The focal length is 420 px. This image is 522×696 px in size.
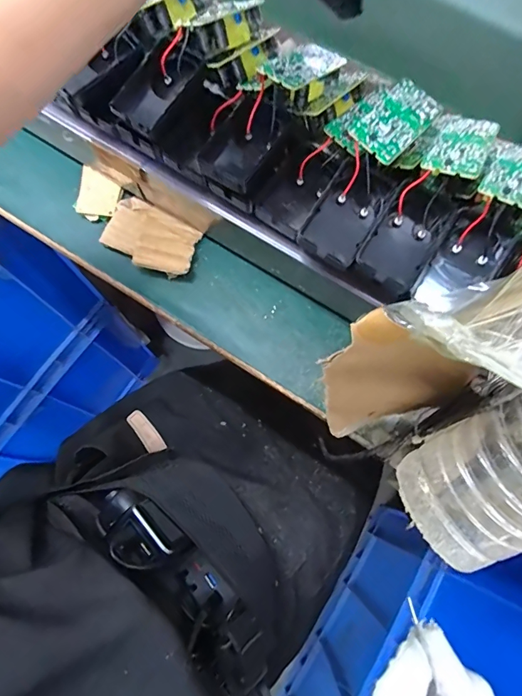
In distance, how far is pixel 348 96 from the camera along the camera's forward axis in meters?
0.319

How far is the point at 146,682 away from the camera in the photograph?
0.255 metres

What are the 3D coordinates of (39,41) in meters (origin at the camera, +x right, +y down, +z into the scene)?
(-0.118, -0.164, 0.228)

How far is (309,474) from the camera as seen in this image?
55.7 cm

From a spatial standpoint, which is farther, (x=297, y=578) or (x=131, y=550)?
(x=297, y=578)

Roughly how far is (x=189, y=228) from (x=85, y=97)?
123 millimetres

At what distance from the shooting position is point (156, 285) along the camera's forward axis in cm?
38.9

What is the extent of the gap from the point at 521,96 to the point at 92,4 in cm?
35.7

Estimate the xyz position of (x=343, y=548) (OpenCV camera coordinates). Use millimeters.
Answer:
(105, 255, 524)

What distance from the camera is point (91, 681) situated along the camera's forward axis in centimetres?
22.8

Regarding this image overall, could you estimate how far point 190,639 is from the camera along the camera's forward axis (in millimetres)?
321

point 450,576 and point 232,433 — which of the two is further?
point 450,576

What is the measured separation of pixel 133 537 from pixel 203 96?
35.4 centimetres

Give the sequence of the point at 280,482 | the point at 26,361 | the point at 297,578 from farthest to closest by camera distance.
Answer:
the point at 26,361 > the point at 280,482 > the point at 297,578

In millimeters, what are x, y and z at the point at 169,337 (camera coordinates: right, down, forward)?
(-256, -29, 1182)

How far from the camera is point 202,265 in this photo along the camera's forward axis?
1.267 ft

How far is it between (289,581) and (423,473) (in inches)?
12.50

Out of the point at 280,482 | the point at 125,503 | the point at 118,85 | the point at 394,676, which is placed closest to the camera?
the point at 394,676

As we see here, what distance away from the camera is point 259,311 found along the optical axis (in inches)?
14.65

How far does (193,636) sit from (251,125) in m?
0.393

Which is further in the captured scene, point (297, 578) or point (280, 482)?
point (280, 482)

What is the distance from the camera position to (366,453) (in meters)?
0.340

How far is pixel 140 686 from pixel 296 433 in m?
0.372
